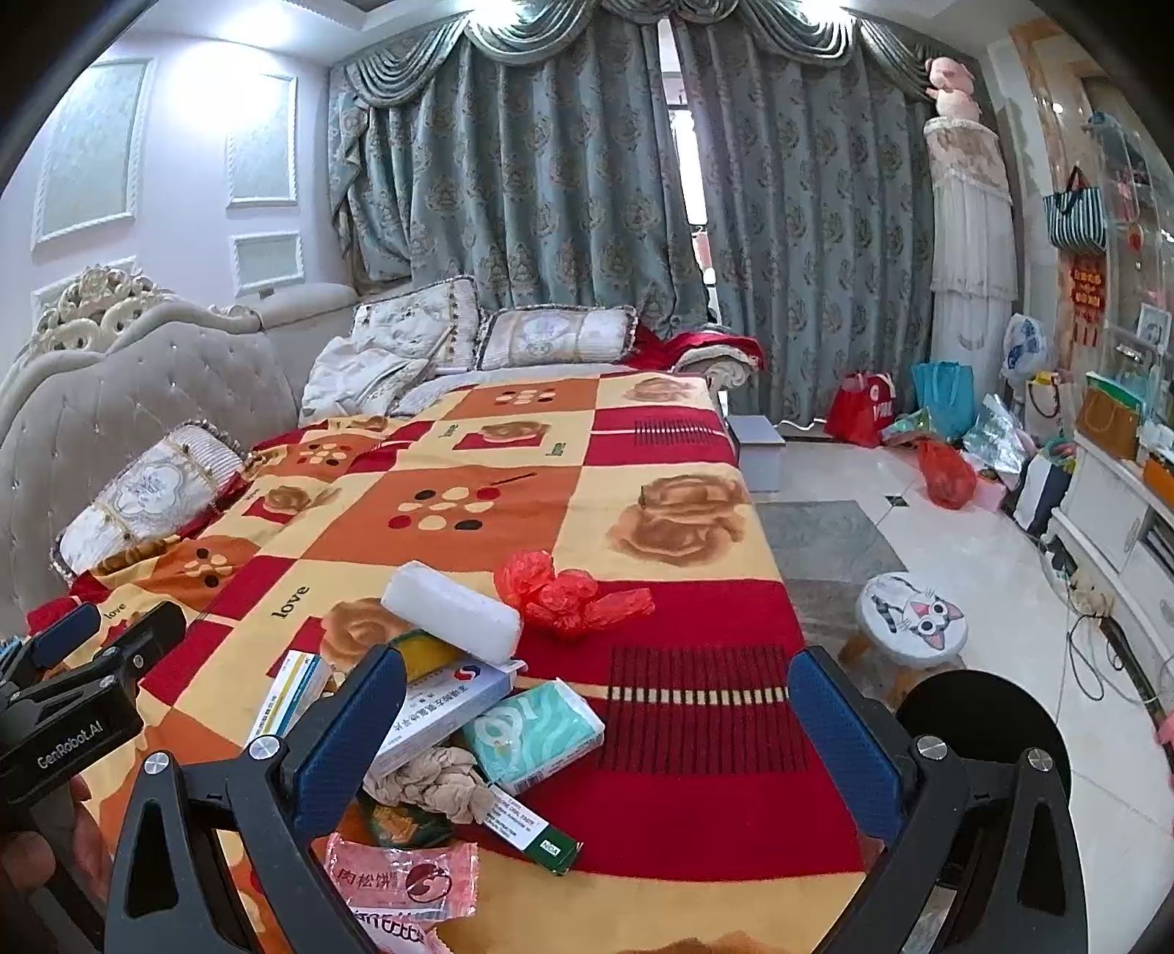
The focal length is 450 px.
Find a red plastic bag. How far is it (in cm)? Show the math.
Position in the image: (569, 595)
Edge pixels: (495, 573), (626, 620)
Apparent size = √((626 - 495)² + (620 - 573)²) = 139 px
Real size ≈ 11.8 cm
Depth = focal length · real size / apparent size = 450 · 11.8 / 139 = 38.2 cm
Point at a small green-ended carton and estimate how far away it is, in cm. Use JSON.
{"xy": [533, 831], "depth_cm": 20.5}
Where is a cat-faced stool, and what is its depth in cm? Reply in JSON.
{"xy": [909, 624], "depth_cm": 71.4}
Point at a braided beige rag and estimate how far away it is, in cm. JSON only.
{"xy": [434, 785], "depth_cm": 21.5}
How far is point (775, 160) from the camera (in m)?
1.444
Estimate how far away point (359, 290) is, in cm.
200.1
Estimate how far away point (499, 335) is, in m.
1.783
